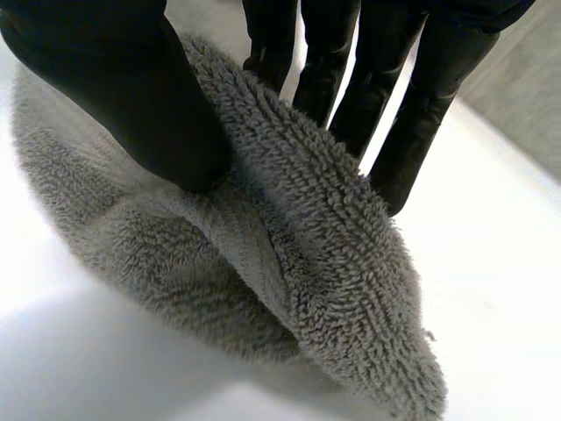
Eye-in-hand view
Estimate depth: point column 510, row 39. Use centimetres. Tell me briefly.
The camera sees point column 510, row 39 at a depth of 59.1 centimetres.
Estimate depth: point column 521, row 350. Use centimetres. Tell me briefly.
The camera sees point column 521, row 350 at a depth of 21.4 centimetres.
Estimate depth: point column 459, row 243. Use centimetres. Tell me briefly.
The camera sees point column 459, row 243 at a depth of 26.9 centimetres.
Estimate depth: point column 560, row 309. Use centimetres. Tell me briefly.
The camera sees point column 560, row 309 at a depth of 26.7 centimetres.
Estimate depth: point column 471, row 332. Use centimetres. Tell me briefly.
The camera sees point column 471, row 332 at a depth of 20.7 centimetres.
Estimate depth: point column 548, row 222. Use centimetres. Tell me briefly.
The camera sees point column 548, row 222 at a depth of 39.6 centimetres.
